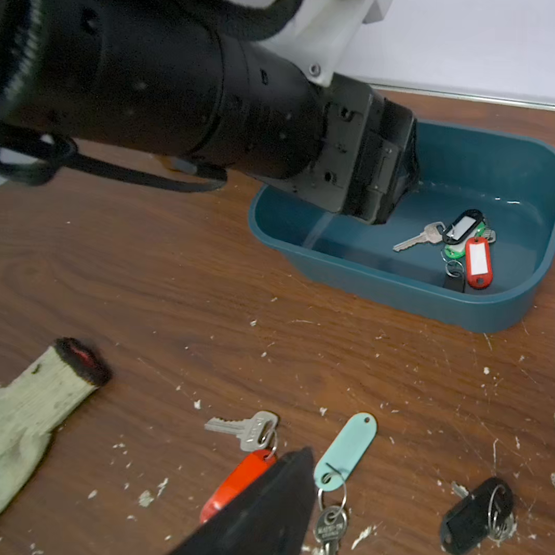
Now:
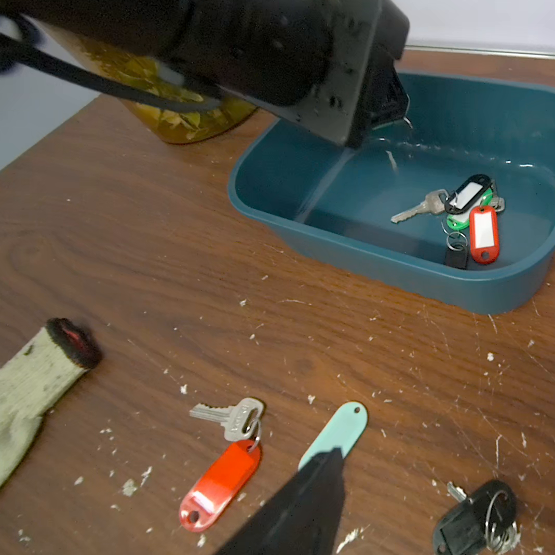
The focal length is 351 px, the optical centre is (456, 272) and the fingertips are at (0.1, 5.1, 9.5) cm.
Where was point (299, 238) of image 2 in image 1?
[311, 263]
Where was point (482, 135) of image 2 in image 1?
[473, 175]
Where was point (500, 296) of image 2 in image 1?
[495, 317]
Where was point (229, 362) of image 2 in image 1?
[241, 379]
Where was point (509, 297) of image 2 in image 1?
[503, 318]
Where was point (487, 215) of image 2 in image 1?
[481, 245]
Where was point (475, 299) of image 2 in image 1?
[473, 319]
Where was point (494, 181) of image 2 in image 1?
[485, 216]
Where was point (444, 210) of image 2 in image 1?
[441, 240]
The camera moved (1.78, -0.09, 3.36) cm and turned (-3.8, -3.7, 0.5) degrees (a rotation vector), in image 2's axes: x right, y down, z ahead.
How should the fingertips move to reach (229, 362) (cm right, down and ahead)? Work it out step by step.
Same point in image 1: (241, 379)
Lens distortion: small
With the camera's turn undone = (241, 379) rotated by (3.8, 3.7, -0.5) degrees = (275, 352)
Shift in x = 275 − 229 = 46 px
Pixels from centre = 275 − 456 = -181 px
Depth = (focal length × move right − pixels from centre × move ahead) ÷ shift = (351 × 1.78 − (-181) × 3.36) ÷ 46 = (624.78 − (-608.16)) ÷ 46 = 1232.94 ÷ 46 = 26.8 cm
Right of the camera ≈ -17.5 cm
Down from the camera ≈ 6.4 cm
Offset = (right, down, depth) − fingertips = (-17.5, 6.4, 26.8) − (0.1, 5.1, 9.5) = (-17.6, 1.3, 17.3) cm
If I closed now, would that point be between the fingertips? no
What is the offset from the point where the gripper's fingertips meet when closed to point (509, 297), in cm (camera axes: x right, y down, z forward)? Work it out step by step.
Same point in image 1: (503, 318)
Lens distortion: small
With the camera's turn undone = (503, 318) rotated by (3.8, 3.7, -0.5) degrees = (526, 294)
Shift in x = 526 − 509 = 17 px
Pixels from centre = 526 − 456 = 70 px
Depth = (focal length × move right − pixels from centre × move ahead) ÷ shift = (351 × 1.78 − 70 × 3.36) ÷ 17 = (624.78 − 235.2) ÷ 17 = 389.58 ÷ 17 = 22.9 cm
Right of the camera = (x − centre x) × depth ÷ focal length = (509 − 456) × 22.9 ÷ 351 = 3.5 cm
Down from the camera = (y − centre y) × depth ÷ focal length = (297 − 272) × 22.9 ÷ 351 = 1.6 cm
Offset = (right, down, depth) − fingertips = (3.5, 1.6, 22.9) − (0.1, 5.1, 9.5) = (3.4, -3.5, 13.4) cm
If I closed now, would that point be between the fingertips? no
